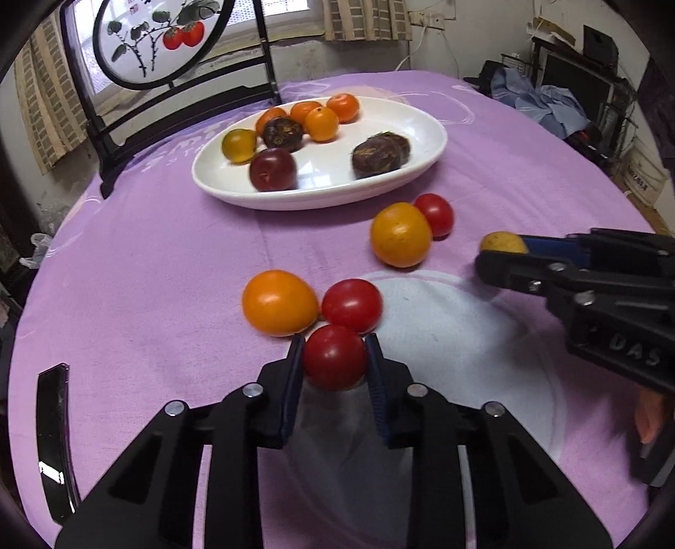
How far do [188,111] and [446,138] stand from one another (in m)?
0.419

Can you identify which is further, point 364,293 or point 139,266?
point 139,266

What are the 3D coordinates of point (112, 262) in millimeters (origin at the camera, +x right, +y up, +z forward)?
(-221, 15, 189)

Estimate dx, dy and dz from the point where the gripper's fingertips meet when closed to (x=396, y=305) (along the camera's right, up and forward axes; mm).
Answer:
(36, 19, 12)

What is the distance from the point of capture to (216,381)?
12.4cm

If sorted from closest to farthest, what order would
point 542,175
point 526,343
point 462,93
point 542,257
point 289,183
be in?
point 542,257, point 526,343, point 289,183, point 542,175, point 462,93

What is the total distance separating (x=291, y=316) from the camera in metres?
0.121

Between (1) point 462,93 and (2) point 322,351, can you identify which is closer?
(2) point 322,351

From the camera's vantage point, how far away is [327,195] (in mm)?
155

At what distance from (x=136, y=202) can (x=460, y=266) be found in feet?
1.166

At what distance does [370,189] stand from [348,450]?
15.1 cm

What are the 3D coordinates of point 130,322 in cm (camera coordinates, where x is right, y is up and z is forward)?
(-15.1, -3.3, 14.8)

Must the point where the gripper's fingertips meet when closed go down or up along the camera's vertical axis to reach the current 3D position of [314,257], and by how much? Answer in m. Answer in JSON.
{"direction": "up", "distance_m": 0.048}

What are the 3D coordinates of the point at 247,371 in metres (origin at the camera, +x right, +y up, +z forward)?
(-0.046, -0.050, 0.127)

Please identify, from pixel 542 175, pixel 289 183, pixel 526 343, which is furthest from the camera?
pixel 542 175

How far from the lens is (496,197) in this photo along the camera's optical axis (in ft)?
0.634

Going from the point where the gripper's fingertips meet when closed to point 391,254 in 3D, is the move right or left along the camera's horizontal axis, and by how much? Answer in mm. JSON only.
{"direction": "right", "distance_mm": 33}

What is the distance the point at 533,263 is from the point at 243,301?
138mm

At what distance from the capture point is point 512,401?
0.100 m

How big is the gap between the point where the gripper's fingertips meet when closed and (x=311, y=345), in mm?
26

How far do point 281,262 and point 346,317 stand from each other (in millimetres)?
69

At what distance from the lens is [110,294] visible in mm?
165

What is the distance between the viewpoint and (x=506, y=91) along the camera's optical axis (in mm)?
684

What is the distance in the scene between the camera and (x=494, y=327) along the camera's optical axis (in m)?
0.127

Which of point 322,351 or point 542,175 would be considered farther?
point 542,175

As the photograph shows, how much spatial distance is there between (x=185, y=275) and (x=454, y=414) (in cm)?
18.5

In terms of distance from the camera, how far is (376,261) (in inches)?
6.38
